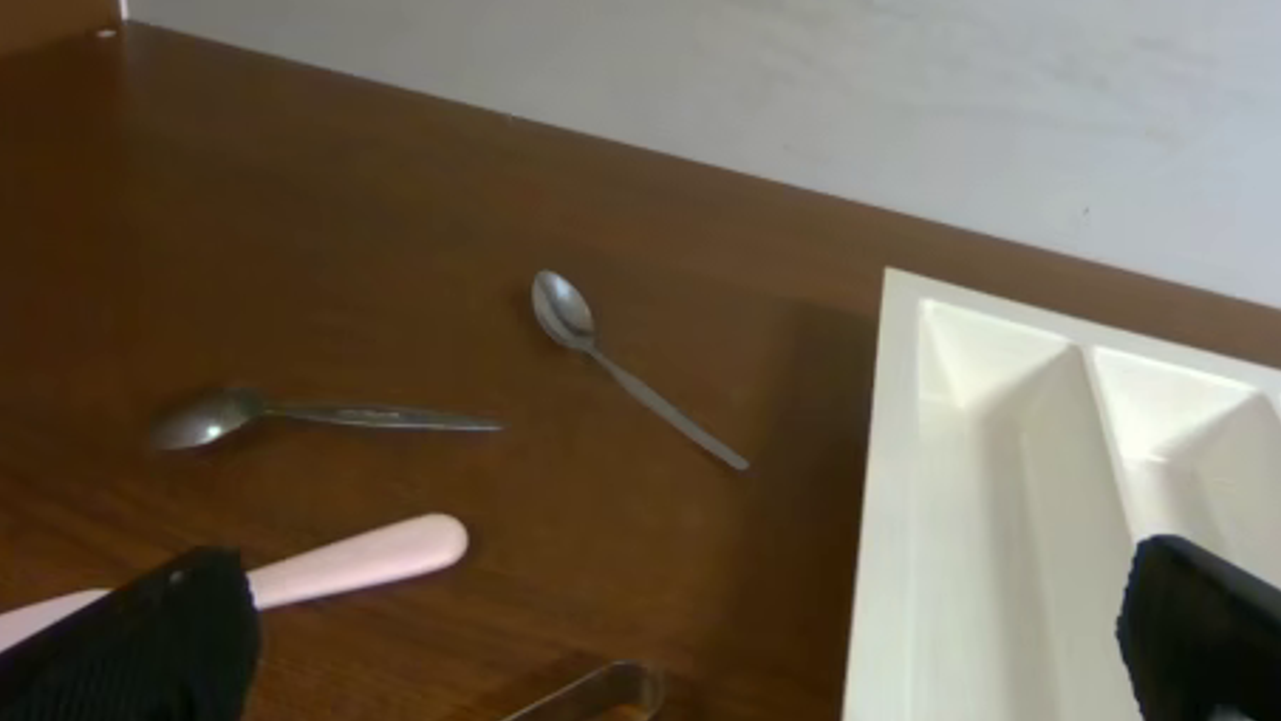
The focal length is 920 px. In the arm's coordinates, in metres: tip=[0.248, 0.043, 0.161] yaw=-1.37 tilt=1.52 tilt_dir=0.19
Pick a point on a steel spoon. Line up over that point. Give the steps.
Steel spoon: at (564, 315)
Going straight down, the gripper lands: below the image
Gap right in the image ≈ -0.033 m
Gap up in the image ≈ 0.298 m
Image right, in the arm's axes = (cos(yaw), sin(yaw)) = (cos(-1.37), sin(-1.37)) = (0.199, -0.980)
Image up, in the arm's axes = (-sin(yaw), cos(yaw)) = (0.980, 0.199)
Move = gap right * image right + gap up * image up = -0.033 * (0.199, -0.980) + 0.298 * (0.980, 0.199) = (0.285, 0.092) m
Goal = tip + move = (0.248, 0.043) + (0.285, 0.092) = (0.533, 0.135) m
Distance to move = sqrt(0.285^2 + 0.092^2) = 0.299 m
Lined up before moving (within 0.02 m)? 0.299 >= 0.02, so no
